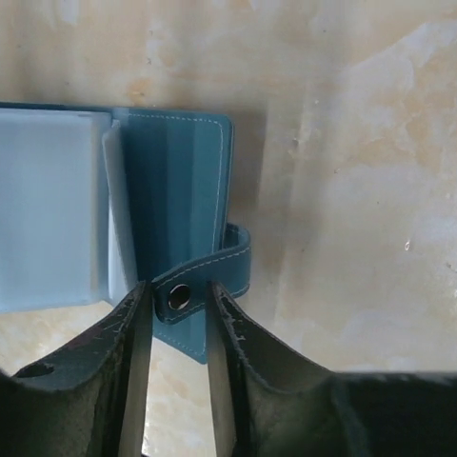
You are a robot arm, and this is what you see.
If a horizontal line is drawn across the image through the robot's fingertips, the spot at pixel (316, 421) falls below it.
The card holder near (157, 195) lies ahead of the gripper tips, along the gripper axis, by 5.1 cm.
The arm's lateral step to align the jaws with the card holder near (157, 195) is 1.0 cm to the left.
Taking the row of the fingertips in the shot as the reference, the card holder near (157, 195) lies above it.
